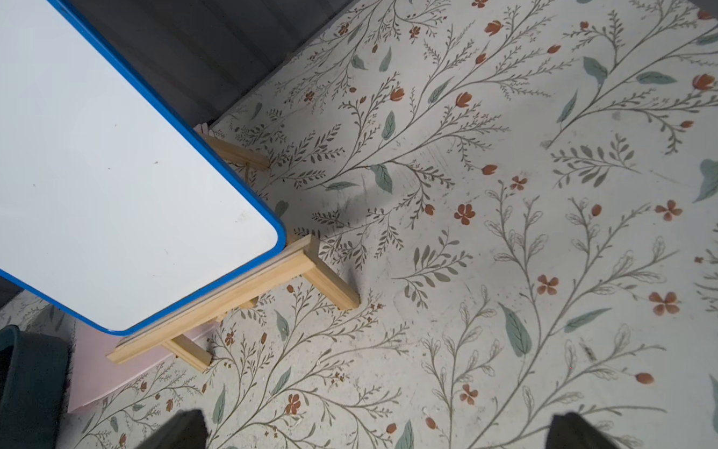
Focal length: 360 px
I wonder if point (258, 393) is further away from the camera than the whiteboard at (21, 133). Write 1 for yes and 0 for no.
1
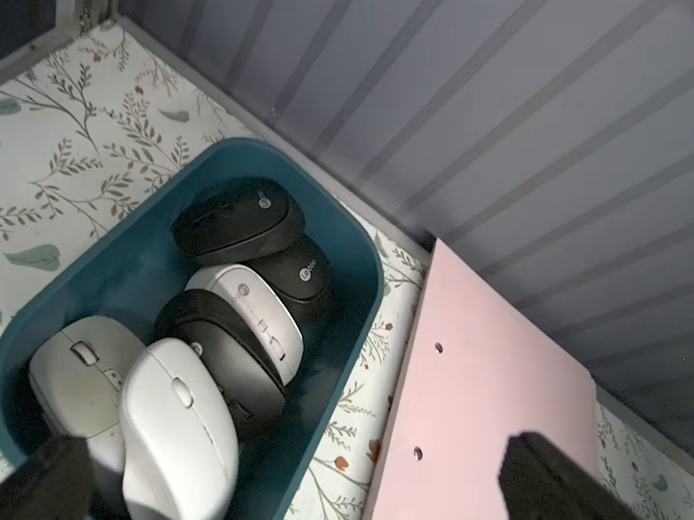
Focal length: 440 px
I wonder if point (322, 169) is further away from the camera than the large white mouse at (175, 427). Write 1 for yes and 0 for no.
1
